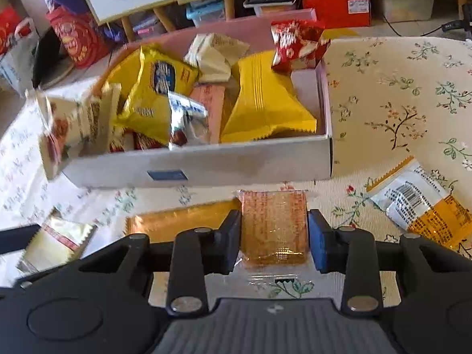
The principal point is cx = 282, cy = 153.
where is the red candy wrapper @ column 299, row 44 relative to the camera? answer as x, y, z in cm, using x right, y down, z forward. 2.0, -8.1, 22.4
